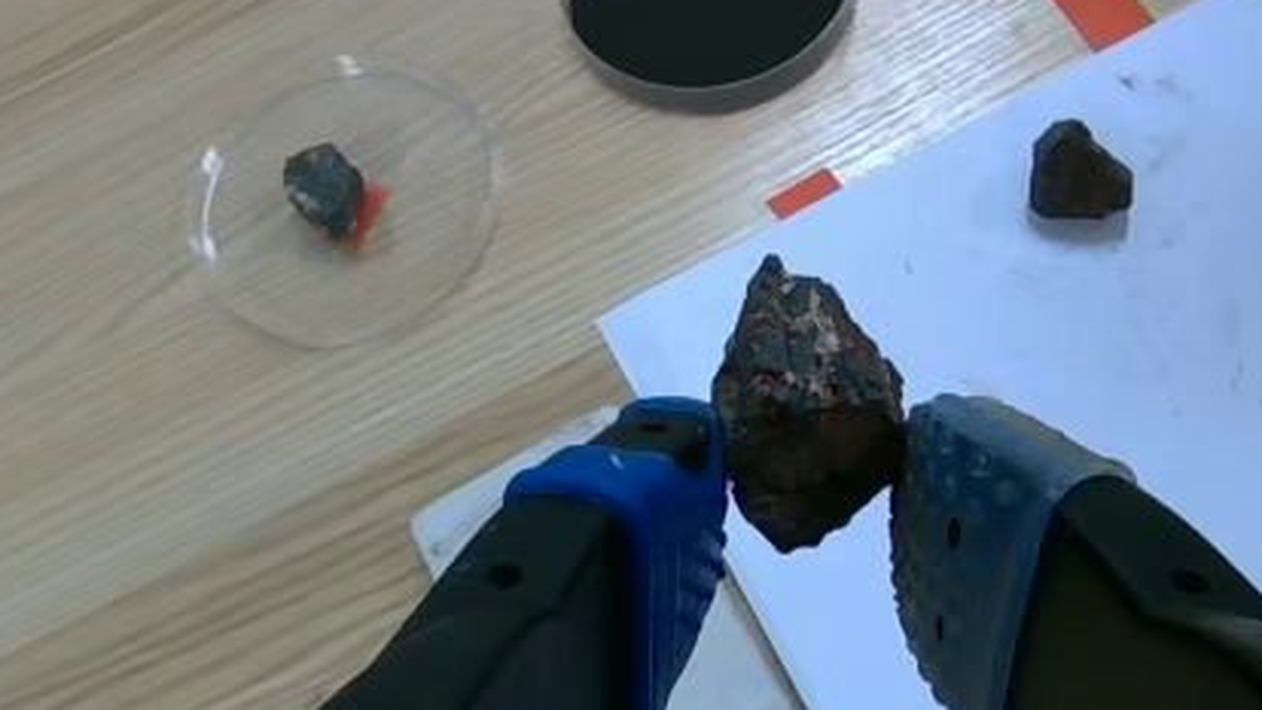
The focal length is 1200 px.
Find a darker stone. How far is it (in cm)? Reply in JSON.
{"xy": [1080, 184], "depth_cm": 30.7}
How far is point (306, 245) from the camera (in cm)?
34.4
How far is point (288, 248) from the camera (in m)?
0.344
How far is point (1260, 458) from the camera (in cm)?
29.5
